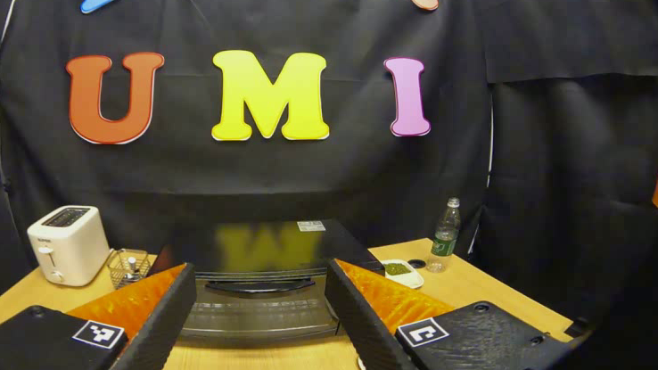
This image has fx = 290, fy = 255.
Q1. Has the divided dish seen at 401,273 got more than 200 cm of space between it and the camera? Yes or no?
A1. no

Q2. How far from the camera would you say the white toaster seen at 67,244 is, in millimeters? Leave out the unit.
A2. 375

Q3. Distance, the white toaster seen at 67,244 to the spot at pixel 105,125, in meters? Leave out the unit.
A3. 0.426

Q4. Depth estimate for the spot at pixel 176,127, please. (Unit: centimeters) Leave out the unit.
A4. 68.9

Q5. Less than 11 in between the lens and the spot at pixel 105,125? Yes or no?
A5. no

